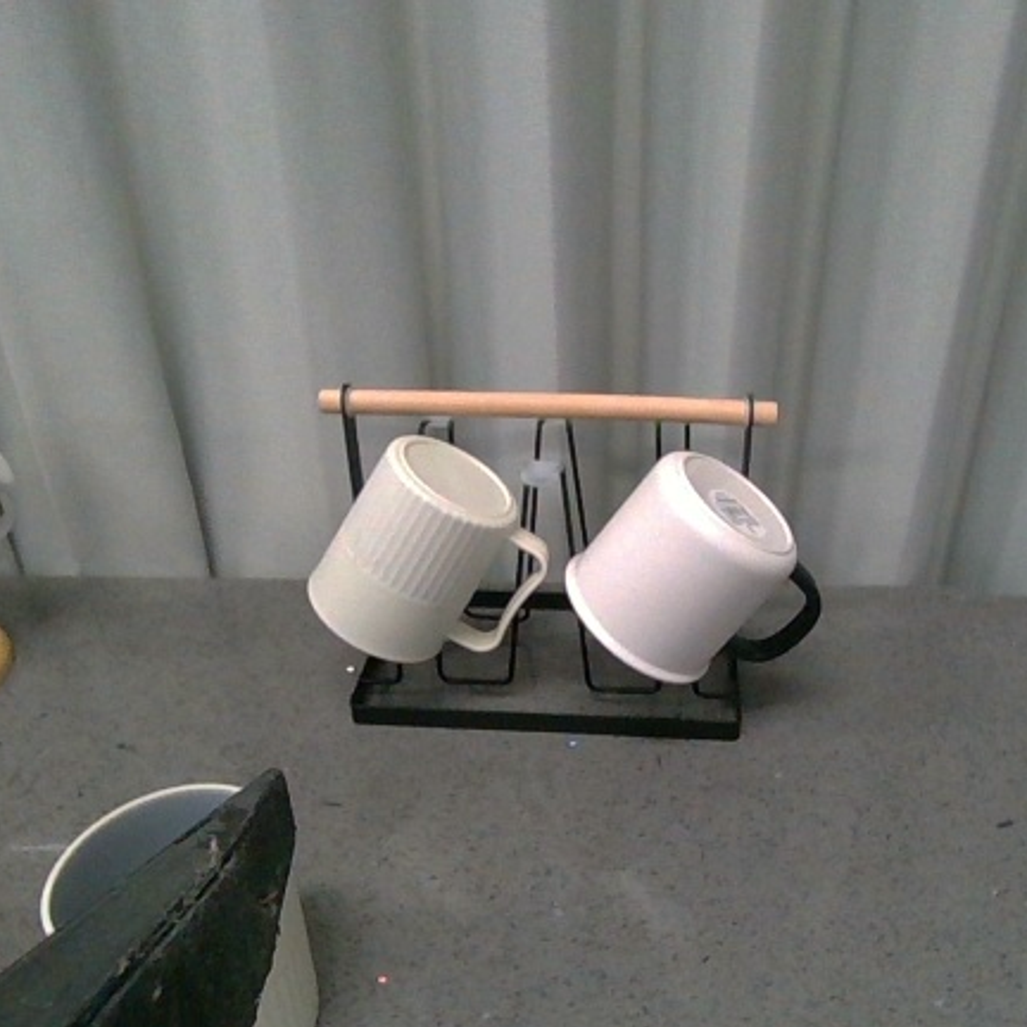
At what distance from the camera does the cup at (697, 547) appear?
~44.7 cm
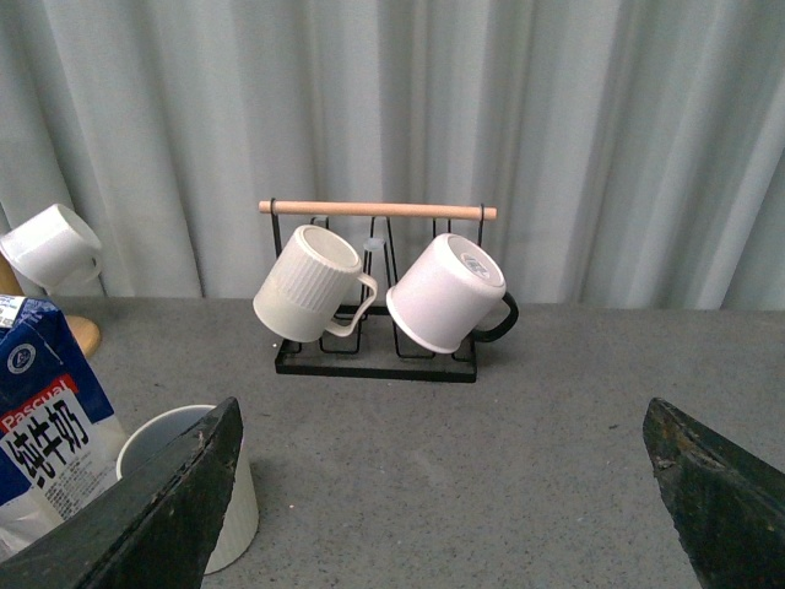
At what distance from the camera does the cup at (454, 282) appear?
~44.6 cm
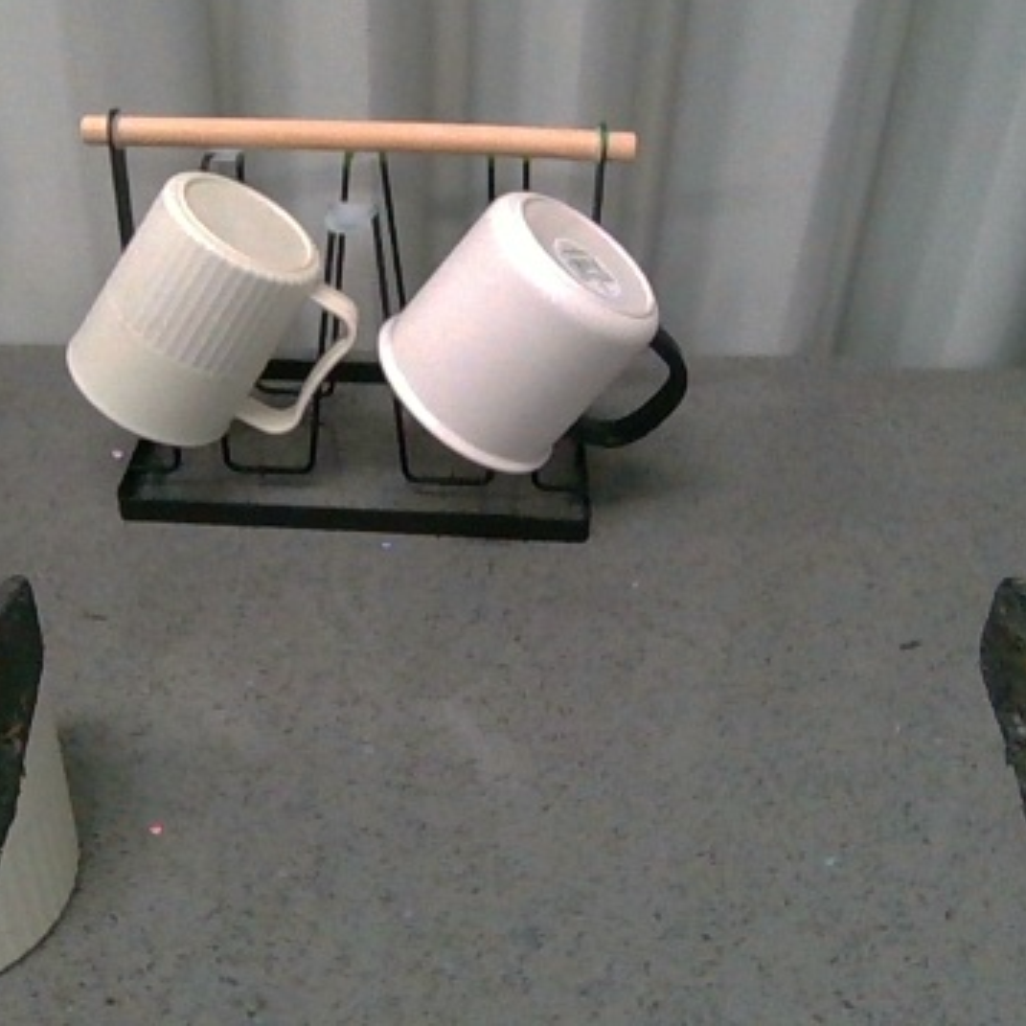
At what distance from the camera does the cup at (538, 308) appear?
~44.7 cm
